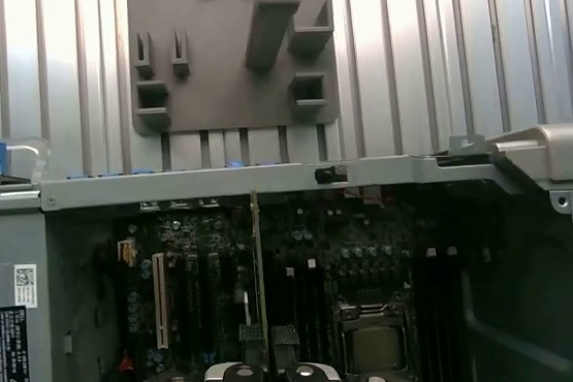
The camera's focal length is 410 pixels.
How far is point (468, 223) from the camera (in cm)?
37.6
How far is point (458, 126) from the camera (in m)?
0.426
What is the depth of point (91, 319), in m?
0.313
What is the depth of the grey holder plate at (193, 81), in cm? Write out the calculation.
Real size ≈ 19.2 cm
Opposite edges: (129, 34), (330, 27)
Size in pixels = √((330 − 129)² + (34 − 27)²) = 201 px
Depth = focal length × real size / size in pixels = 410 × 19.2 / 201 = 39.2 cm
